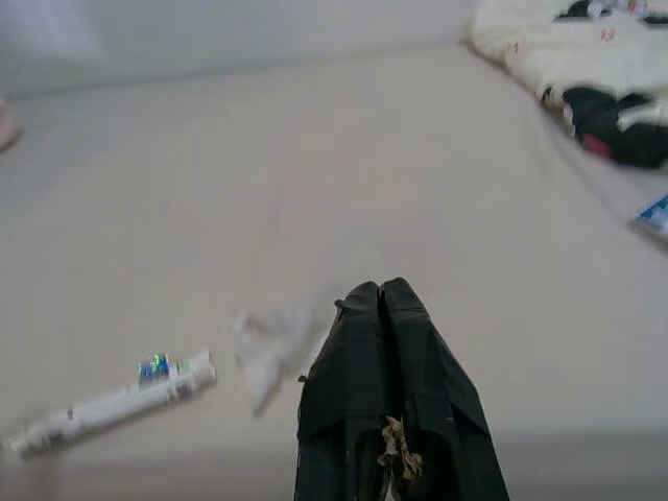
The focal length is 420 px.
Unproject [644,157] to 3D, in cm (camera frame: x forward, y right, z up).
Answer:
(45.1, 33.5, 9.4)

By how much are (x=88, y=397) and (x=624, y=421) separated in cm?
40.1

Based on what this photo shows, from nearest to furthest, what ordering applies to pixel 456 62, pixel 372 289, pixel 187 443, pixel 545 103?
pixel 372 289 → pixel 187 443 → pixel 545 103 → pixel 456 62

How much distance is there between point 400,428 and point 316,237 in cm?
40.0

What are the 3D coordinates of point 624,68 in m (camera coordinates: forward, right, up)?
(0.543, 0.377, 0.227)

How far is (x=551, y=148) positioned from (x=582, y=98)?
7.1cm

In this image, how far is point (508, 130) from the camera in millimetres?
574

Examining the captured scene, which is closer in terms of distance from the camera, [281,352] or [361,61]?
[281,352]

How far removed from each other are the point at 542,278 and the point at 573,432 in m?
0.136

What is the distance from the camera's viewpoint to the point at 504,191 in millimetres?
474

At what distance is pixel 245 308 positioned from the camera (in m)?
0.395

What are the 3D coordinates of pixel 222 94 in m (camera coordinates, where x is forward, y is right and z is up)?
(0.856, -0.222, 0.304)

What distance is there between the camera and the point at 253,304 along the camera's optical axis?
397 millimetres

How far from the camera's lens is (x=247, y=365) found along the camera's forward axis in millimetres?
346

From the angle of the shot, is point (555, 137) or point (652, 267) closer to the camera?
point (652, 267)

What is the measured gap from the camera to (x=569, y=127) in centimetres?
55.1

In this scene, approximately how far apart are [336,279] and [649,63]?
1.663 ft

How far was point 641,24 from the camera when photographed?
667 millimetres

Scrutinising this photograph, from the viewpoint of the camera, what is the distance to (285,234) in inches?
18.65

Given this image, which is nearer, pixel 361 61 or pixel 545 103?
pixel 545 103

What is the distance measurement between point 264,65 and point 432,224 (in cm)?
69.9

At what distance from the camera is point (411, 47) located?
917mm

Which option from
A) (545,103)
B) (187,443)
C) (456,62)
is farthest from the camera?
(456,62)
